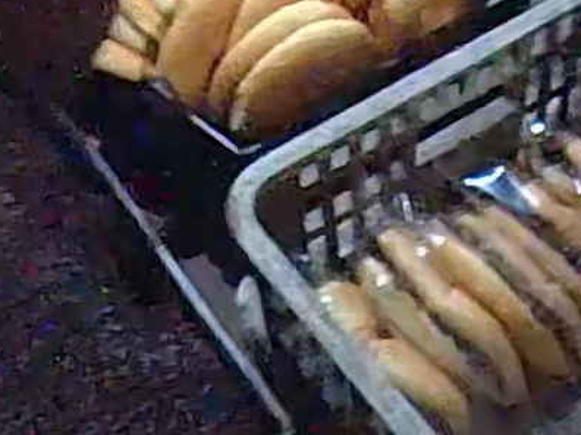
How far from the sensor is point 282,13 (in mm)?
797

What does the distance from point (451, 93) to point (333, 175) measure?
0.103m

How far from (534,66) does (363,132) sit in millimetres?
170

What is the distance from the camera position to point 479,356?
61.0cm

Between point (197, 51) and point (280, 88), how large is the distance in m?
0.076

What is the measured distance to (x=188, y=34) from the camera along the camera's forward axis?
80.6cm

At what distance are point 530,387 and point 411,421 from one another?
15.0 centimetres

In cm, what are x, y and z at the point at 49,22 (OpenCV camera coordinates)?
(-19.1, -15.5, 76.2)

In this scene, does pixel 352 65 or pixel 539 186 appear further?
pixel 352 65

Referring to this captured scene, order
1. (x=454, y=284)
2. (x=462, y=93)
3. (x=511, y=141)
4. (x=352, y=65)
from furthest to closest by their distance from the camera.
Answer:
(x=352, y=65) → (x=511, y=141) → (x=462, y=93) → (x=454, y=284)

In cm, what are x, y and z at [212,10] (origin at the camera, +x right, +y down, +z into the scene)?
(-6.5, -17.2, 80.4)

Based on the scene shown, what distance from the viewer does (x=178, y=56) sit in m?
0.805

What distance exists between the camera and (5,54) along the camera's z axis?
74.0 centimetres

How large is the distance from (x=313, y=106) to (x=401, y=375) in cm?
30.1

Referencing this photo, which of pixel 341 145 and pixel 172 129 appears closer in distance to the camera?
pixel 341 145

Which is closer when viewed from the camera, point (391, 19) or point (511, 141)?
point (511, 141)

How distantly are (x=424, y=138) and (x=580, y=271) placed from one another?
0.137m

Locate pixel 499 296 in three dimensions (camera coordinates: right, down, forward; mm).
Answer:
(131, 50, 617)

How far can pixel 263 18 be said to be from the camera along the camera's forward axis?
0.802 metres

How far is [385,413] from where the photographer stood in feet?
1.656

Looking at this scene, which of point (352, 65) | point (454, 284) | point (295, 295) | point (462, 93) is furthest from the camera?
point (352, 65)

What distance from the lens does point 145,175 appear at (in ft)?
2.597

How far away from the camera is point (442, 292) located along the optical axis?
0.610 metres
